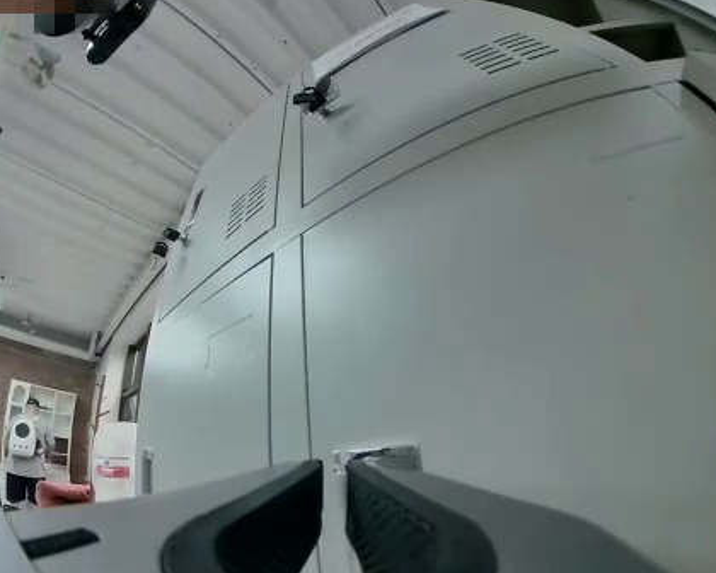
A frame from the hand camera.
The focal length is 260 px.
(1) How much further from the lens than the spot at pixel x=447, y=340 is the spot at pixel x=258, y=316?
Solution: 3.0 inches.
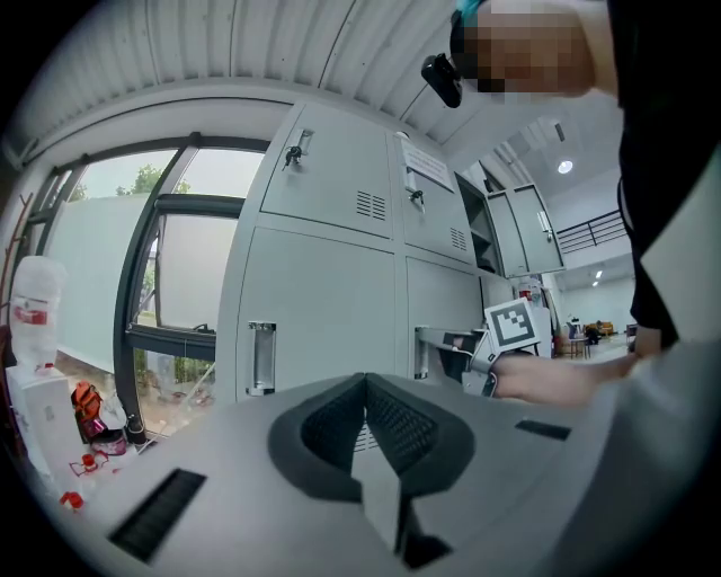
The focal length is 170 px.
(2) How much further from the lens than the spot at pixel x=482, y=338 is the spot at pixel x=265, y=220?
Solution: 1.7 inches.
